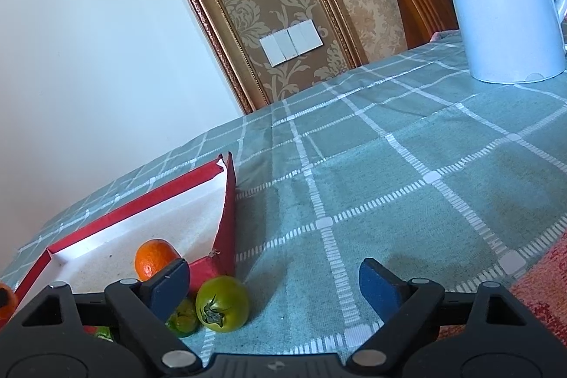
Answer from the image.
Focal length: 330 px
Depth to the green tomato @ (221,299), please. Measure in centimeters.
17.1 cm
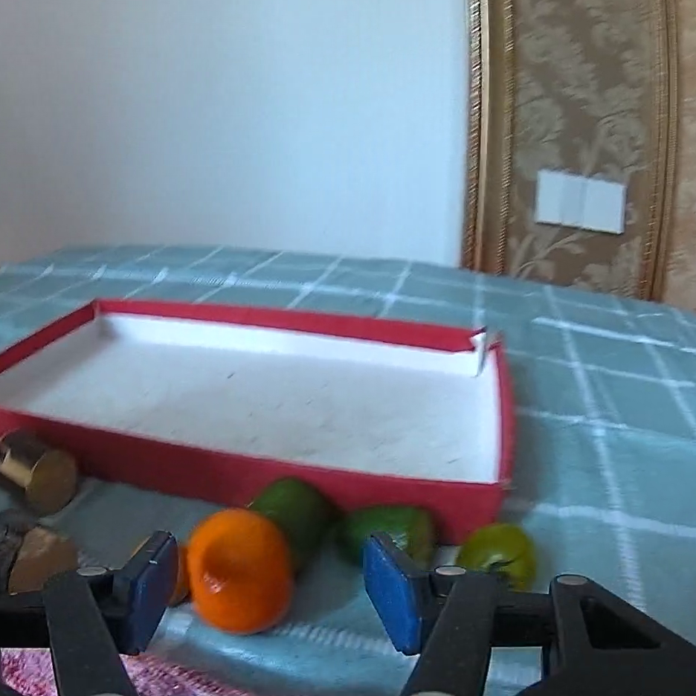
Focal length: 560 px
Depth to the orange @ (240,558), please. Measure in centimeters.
17.7 cm
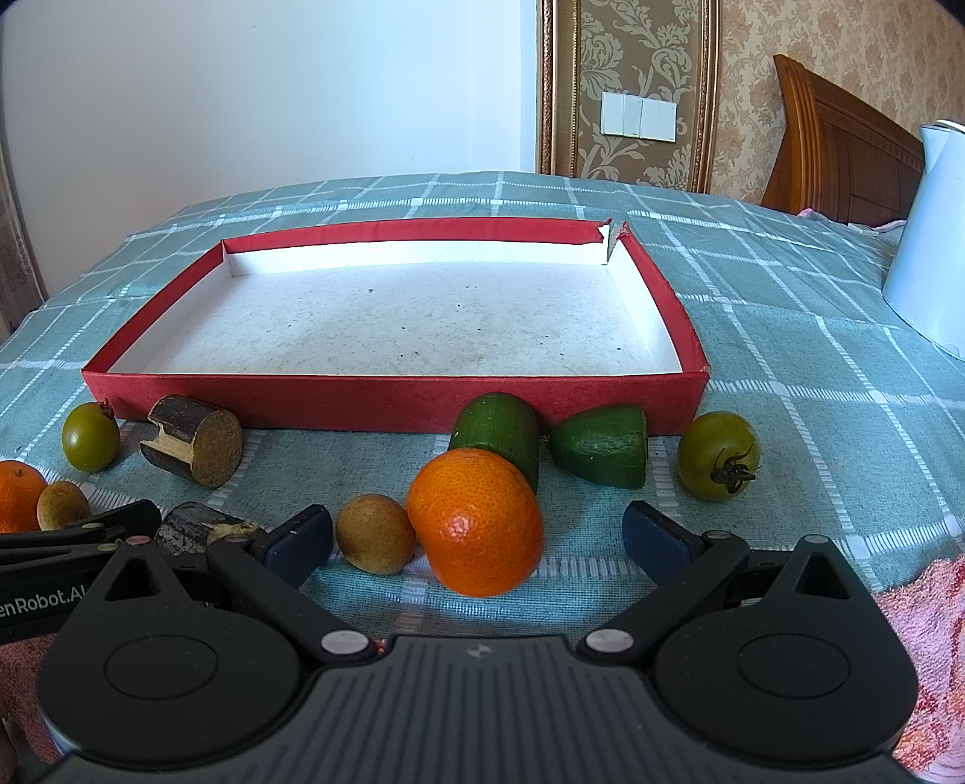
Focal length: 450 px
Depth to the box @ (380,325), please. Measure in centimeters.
25.7 cm
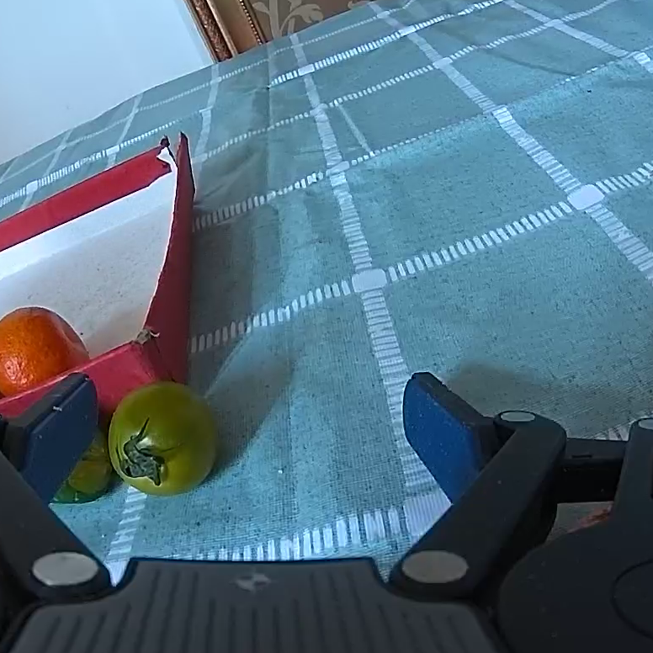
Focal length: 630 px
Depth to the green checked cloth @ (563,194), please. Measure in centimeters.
22.4 cm
